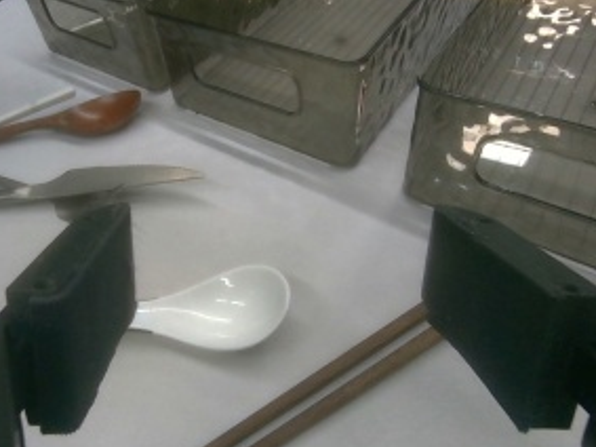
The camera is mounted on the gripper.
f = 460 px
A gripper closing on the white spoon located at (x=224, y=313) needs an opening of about 0.03 m.
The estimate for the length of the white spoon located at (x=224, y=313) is 0.07 m.
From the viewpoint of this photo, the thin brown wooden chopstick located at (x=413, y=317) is 0.21 m away.
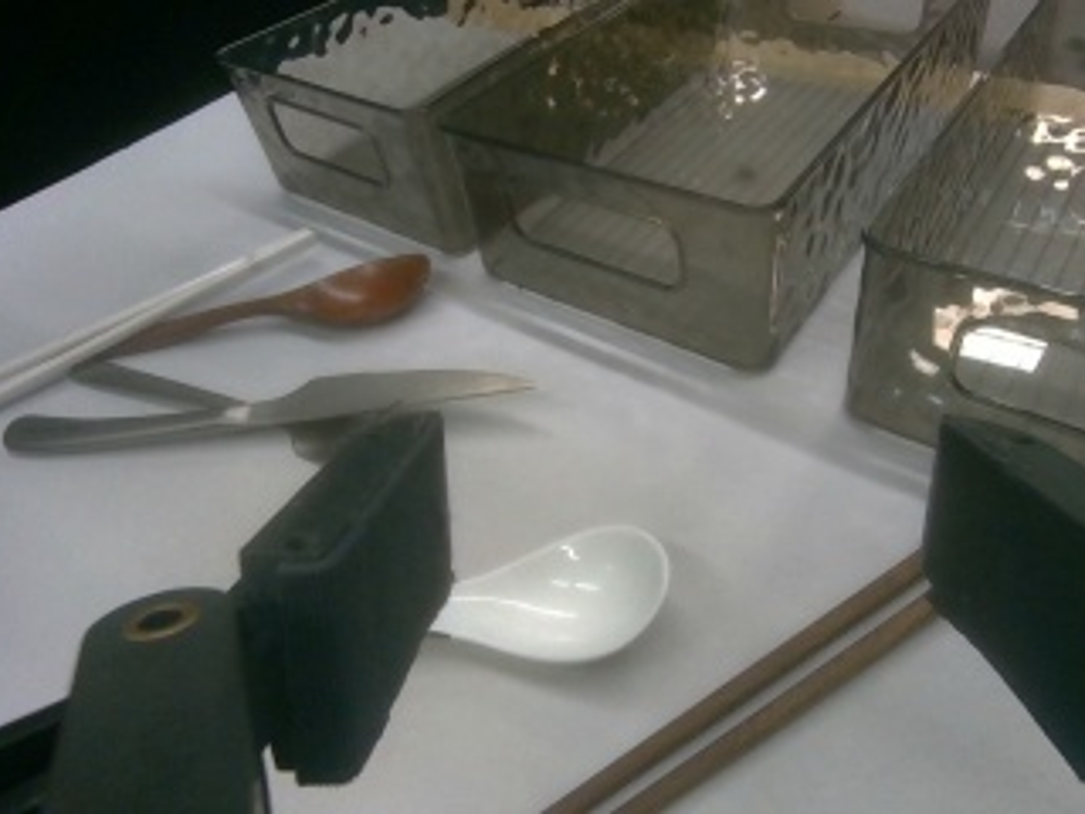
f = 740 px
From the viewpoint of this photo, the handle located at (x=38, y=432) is 0.31 m away.
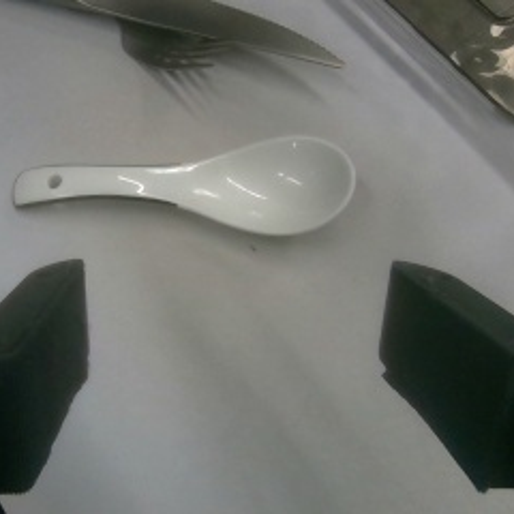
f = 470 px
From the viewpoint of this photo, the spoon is 0.20 m away.
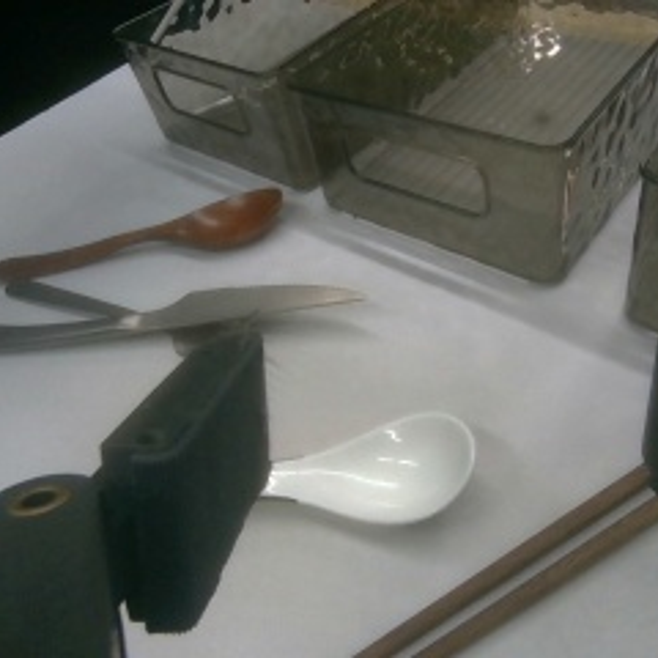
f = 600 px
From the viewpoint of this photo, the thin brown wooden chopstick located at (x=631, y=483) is 0.21 m away.
